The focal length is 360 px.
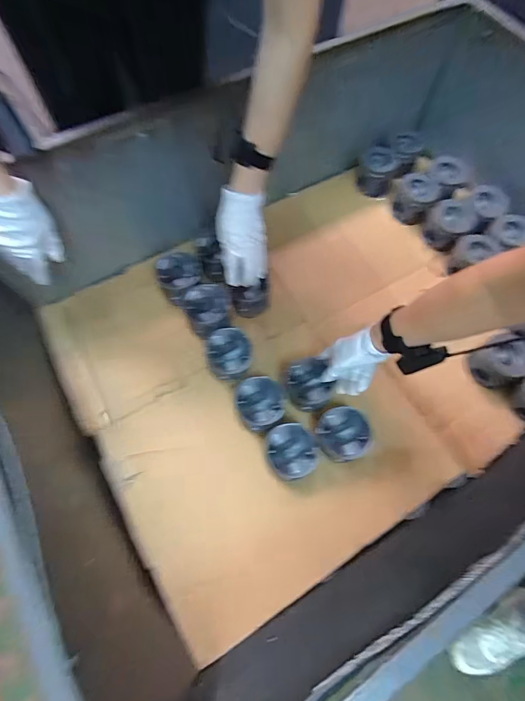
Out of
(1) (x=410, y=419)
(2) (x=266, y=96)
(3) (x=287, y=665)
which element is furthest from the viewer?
(1) (x=410, y=419)

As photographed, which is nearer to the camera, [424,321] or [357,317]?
[424,321]

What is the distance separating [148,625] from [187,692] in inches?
3.81

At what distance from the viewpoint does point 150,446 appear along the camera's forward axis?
0.666 meters

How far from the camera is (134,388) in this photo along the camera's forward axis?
0.702 m

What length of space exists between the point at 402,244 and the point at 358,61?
1.247 feet

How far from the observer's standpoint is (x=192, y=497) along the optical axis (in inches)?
24.86

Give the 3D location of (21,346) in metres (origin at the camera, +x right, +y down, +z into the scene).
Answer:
(-0.539, -0.009, 0.809)

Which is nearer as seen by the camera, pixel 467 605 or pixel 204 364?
pixel 467 605

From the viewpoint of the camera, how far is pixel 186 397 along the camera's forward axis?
2.302 ft

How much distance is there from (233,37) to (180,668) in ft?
3.467

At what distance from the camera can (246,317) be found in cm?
75.6

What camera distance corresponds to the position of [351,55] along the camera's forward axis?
709 mm

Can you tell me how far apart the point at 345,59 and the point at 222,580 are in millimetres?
984

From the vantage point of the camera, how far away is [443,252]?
82.7 centimetres

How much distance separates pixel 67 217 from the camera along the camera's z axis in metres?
0.629

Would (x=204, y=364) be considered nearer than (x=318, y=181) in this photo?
Yes

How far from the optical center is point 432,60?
0.782m

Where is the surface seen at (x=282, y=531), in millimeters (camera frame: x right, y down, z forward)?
(35, 311, 621)

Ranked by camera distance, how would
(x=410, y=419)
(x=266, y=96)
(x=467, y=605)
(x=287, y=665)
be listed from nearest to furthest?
(x=467, y=605) → (x=287, y=665) → (x=266, y=96) → (x=410, y=419)

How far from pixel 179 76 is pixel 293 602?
3.374ft

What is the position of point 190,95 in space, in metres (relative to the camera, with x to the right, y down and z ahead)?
(-0.119, -0.418, 0.594)

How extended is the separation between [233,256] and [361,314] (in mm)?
315
